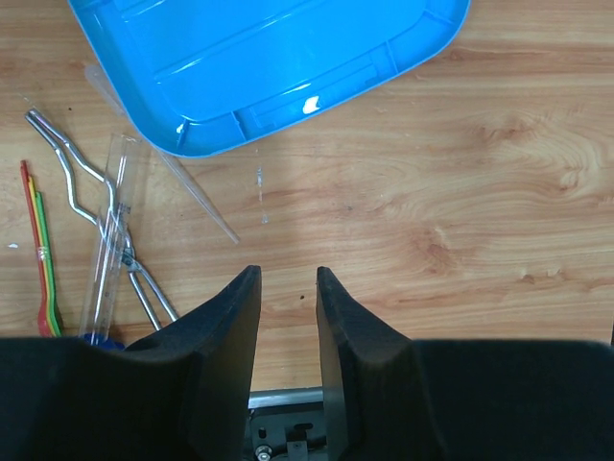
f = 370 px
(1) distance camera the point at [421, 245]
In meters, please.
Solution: 0.293 meters
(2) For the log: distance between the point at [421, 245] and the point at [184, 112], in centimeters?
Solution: 20.1 centimeters
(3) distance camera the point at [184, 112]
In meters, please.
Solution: 0.257 meters
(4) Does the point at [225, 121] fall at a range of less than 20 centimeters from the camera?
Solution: no
